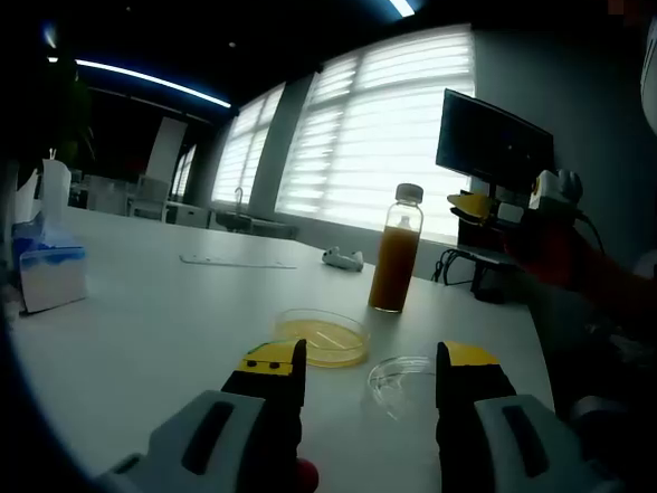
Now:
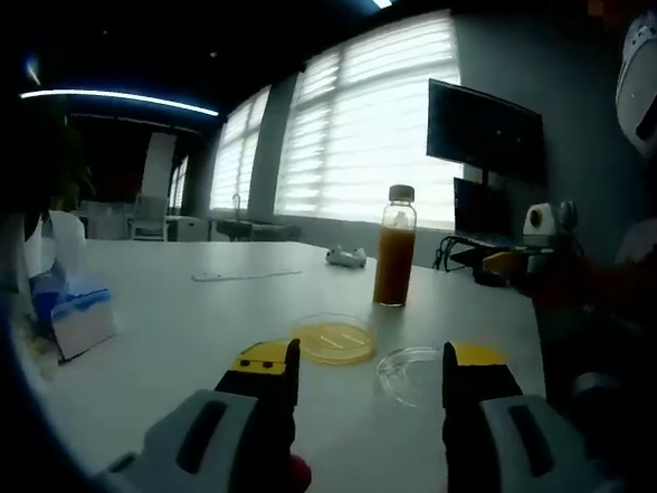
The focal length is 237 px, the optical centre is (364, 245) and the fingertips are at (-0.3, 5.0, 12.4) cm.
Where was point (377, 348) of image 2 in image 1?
[369, 353]
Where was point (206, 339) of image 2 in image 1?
[182, 320]
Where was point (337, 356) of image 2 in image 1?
[327, 358]
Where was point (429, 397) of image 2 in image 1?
[423, 412]
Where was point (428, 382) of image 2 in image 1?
[422, 396]
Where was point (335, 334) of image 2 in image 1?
[326, 334]
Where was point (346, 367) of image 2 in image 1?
[336, 370]
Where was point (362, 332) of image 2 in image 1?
[355, 335]
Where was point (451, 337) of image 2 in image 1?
[446, 340]
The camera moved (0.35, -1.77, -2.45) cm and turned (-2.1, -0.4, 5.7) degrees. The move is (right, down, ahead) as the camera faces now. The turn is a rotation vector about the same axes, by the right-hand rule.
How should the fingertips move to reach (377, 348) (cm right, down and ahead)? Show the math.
In image 1: (369, 353)
Lens distortion: small
Without the rotation = (369, 353) rotated by (2.1, 0.4, -5.7) degrees = (381, 342)
Disparity in y = 342 − 348 = -6 px, too small to triangulate
Depth ≈ 27.8 cm
Right of the camera ≈ 1.6 cm
Down from the camera ≈ 13.0 cm
From the fingertips = (right, down, depth) − fingertips = (1.6, 13.0, 27.8) − (-0.3, 5.0, 12.4) = (1.9, 8.0, 15.4) cm
Would closing now pinch that exact spot? no
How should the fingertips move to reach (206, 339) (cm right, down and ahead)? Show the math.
In image 1: (182, 320)
Lens distortion: too large to triangulate
Depth ≈ 23.3 cm
Right of the camera ≈ -20.0 cm
Down from the camera ≈ 11.9 cm
From the fingertips = (right, down, depth) − fingertips = (-20.0, 11.9, 23.3) − (-0.3, 5.0, 12.4) = (-19.7, 6.9, 10.9) cm
Would closing now pinch that exact spot? no
